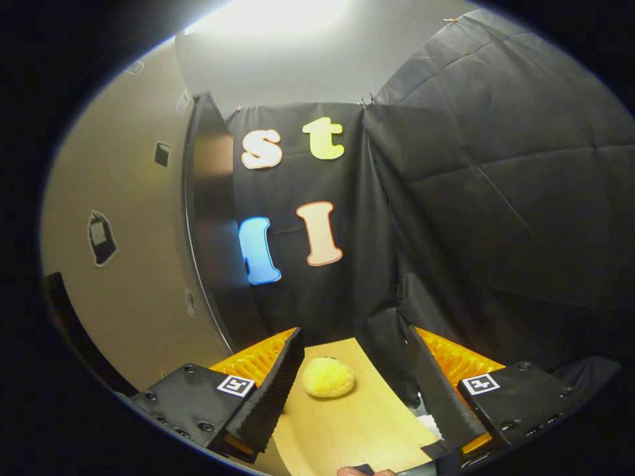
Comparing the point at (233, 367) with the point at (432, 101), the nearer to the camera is the point at (233, 367).
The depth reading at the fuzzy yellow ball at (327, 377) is 49.0 cm.
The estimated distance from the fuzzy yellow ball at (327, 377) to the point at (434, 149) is 81.2 cm.
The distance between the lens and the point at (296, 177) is 89.2 cm.
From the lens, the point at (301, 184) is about 89.7 cm away.
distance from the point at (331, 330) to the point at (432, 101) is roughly 109.3 cm
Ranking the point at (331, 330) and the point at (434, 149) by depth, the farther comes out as the point at (331, 330).
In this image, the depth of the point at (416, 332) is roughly 11.7 cm.
